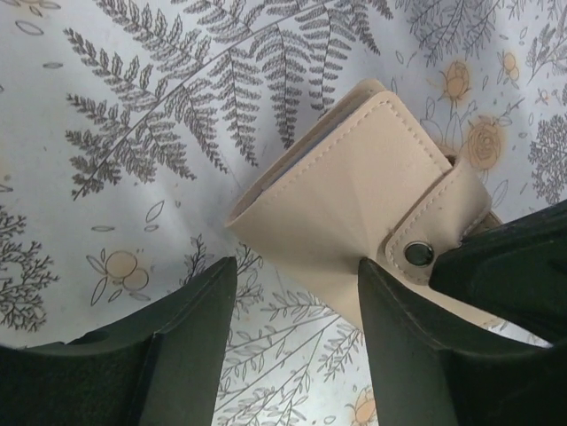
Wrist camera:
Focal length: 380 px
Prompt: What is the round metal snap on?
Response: The wallet's strap

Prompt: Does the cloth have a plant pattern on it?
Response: Yes, it is printed with ferns and flowers.

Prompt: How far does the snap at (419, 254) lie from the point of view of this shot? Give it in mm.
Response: 128 mm

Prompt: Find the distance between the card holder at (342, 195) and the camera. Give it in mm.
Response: 126 mm

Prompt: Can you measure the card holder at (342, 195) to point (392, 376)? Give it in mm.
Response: 57 mm

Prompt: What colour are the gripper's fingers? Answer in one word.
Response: Black

